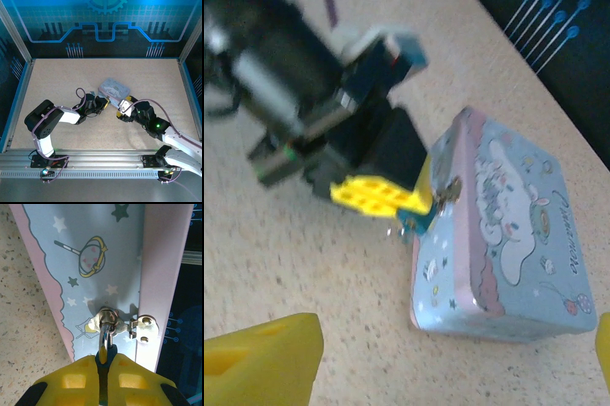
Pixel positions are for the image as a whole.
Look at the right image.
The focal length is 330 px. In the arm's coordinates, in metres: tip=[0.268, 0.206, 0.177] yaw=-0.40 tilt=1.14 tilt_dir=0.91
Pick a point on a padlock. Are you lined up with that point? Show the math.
Padlock: at (421, 220)
Where the gripper would land if lowered vertically: (330, 390)
Error right in the image ≈ 0.028 m
Error up in the image ≈ 0.102 m
Image right, in the arm's axes = (cos(yaw), sin(yaw)) = (cos(-0.40), sin(-0.40)) = (0.921, -0.389)
Image up, in the arm's axes = (-sin(yaw), cos(yaw)) = (0.389, 0.921)
Move = error right × image right + error up × image up = 0.028 × (0.921, -0.389) + 0.102 × (0.389, 0.921) = (0.065, 0.083) m
Target = tip + move = (0.268, 0.206) + (0.065, 0.083) = (0.333, 0.289) m
Distance to move = √(0.065² + 0.083²) = 0.105 m
Lined up (within 0.02 m)? 0.105 ≥ 0.02, so no
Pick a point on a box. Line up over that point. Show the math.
Box: at (511, 245)
Where the gripper would land if lowered vertically: (330, 390)
Error right in the image ≈ 0.091 m
Error up in the image ≈ 0.088 m
Image right, in the arm's axes = (cos(yaw), sin(yaw)) = (cos(-0.40), sin(-0.40)) = (0.921, -0.389)
Image up, in the arm's axes = (-sin(yaw), cos(yaw)) = (0.389, 0.921)
Move = error right × image right + error up × image up = 0.091 × (0.921, -0.389) + 0.088 × (0.389, 0.921) = (0.118, 0.046) m
Target = tip + move = (0.268, 0.206) + (0.118, 0.046) = (0.386, 0.252) m
Distance to move = √(0.118² + 0.046²) = 0.127 m
Lined up before the move (within 0.02 m)? 0.127 ≥ 0.02, so no
